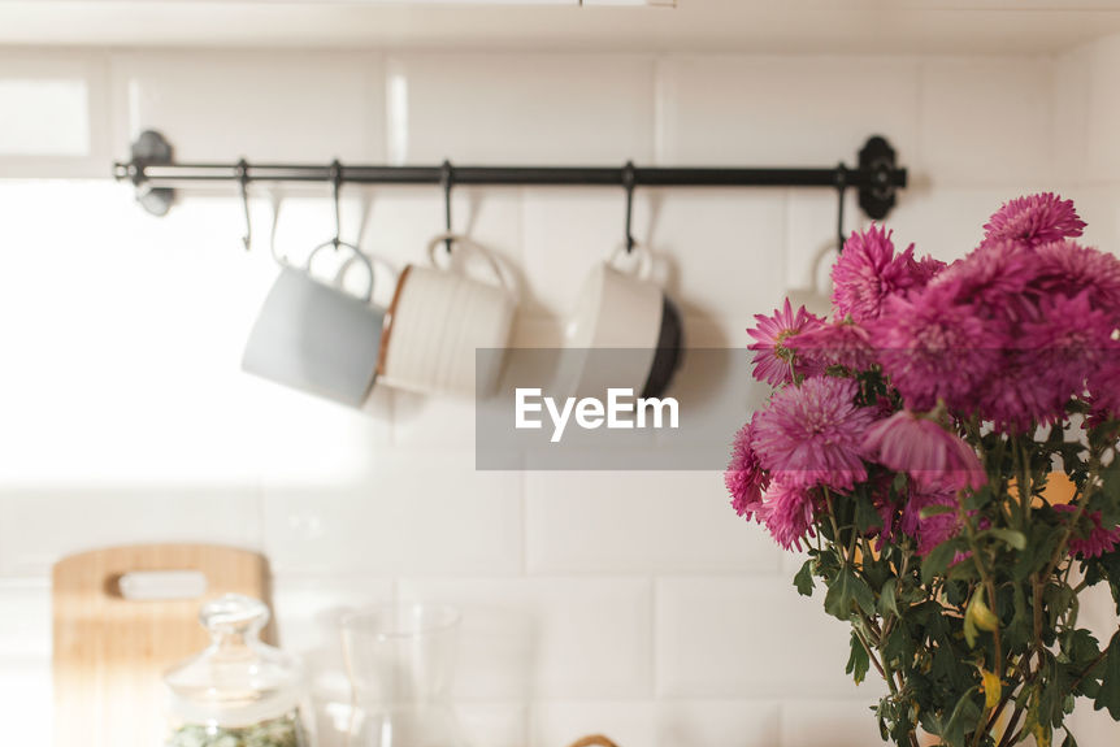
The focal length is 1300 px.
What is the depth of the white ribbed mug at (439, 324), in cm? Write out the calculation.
Endpoints: (466, 236), (427, 394)
True span ≈ 13.4 cm
Apparent span = √((466 - 427)² + (394 - 236)²) = 163 px
Distance from the camera = focal length × true span / apparent span = 1300 × 13.4 / 163 = 106.9 cm
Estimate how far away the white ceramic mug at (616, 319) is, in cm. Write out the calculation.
Endpoints: (637, 244), (637, 395)
True span ≈ 12.4 cm
Apparent span = 395 - 244 = 151 px
Distance from the camera = focal length × true span / apparent span = 1300 × 12.4 / 151 = 106.8 cm
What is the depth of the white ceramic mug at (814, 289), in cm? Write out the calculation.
Endpoints: (832, 239), (825, 316)
True span ≈ 6.8 cm
Apparent span = √((832 - 825)² + (316 - 239)²) = 77 px
Distance from the camera = focal length × true span / apparent span = 1300 × 6.8 / 77 = 114.8 cm
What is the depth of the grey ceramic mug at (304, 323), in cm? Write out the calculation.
Endpoints: (352, 245), (300, 390)
True span ≈ 12.9 cm
Apparent span = √((352 - 300)² + (390 - 245)²) = 154 px
Distance from the camera = focal length × true span / apparent span = 1300 × 12.9 / 154 = 108.9 cm
